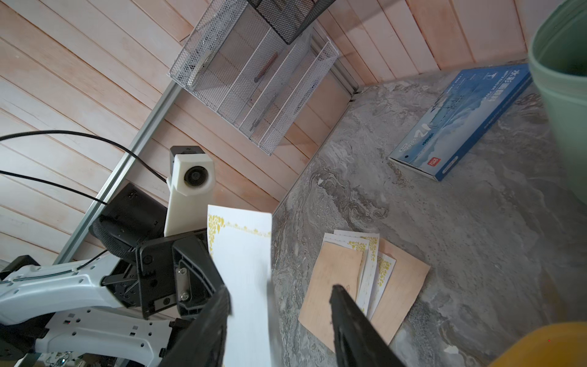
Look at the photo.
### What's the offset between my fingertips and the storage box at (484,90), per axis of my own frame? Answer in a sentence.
To bring the fingertips to the storage box, the gripper must move 30.3 cm to the right, 6.4 cm up and 27.3 cm forward.

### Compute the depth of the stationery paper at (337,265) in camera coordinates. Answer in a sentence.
From the viewpoint of this photo, the stationery paper at (337,265) is 36.6 cm away.

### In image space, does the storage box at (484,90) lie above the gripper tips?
Yes.

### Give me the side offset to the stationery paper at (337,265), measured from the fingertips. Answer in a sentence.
Lining my fingers up with the stationery paper at (337,265) takes a sideways move of 9.7 cm to the right.

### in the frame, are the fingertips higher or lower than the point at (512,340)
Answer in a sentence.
The fingertips are higher in the frame.

